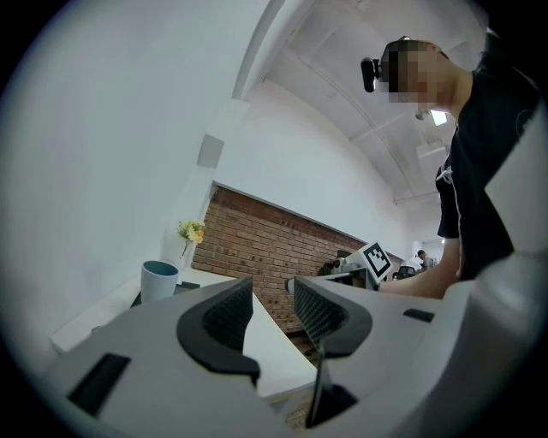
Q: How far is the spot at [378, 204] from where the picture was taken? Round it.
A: The spot at [378, 204] sits 76 inches from the camera.
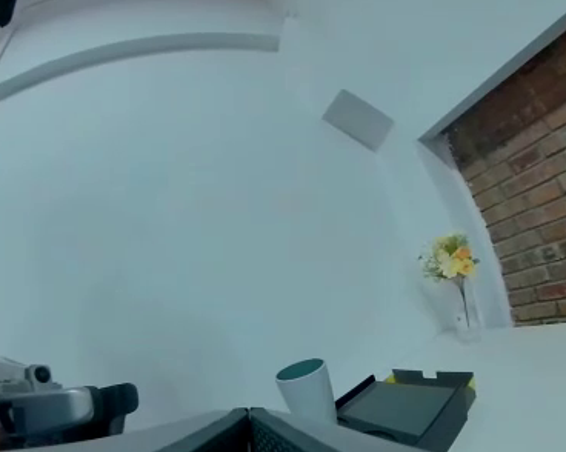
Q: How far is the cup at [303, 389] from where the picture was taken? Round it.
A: The cup at [303, 389] sits 10 inches from the camera.
